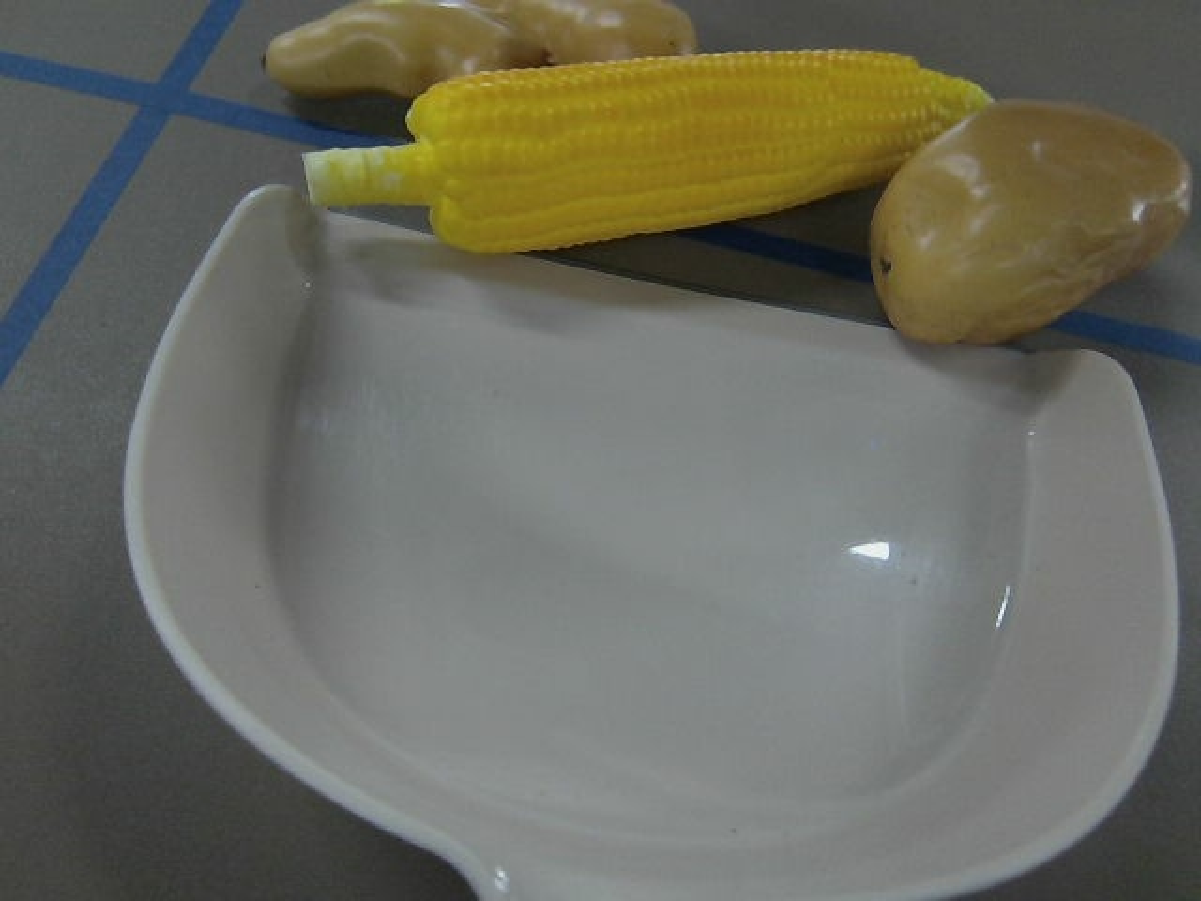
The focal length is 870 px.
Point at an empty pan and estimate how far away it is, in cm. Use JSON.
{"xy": [655, 622], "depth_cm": 21.5}
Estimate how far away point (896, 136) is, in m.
0.254
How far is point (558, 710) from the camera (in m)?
0.204
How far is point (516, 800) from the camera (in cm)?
19.4
